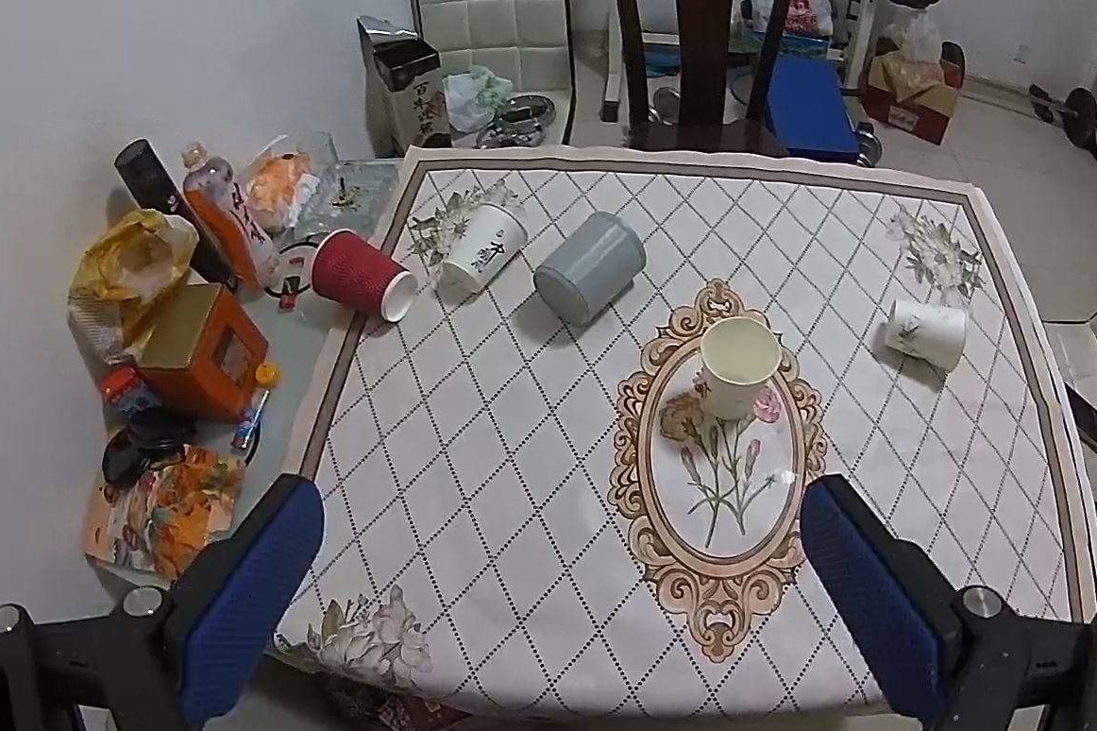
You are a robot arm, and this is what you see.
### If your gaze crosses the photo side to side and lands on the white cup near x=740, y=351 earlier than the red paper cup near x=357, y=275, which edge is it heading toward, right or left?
left

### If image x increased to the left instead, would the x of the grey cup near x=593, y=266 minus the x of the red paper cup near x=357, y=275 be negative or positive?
negative

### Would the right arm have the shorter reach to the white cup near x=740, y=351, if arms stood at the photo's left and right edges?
yes

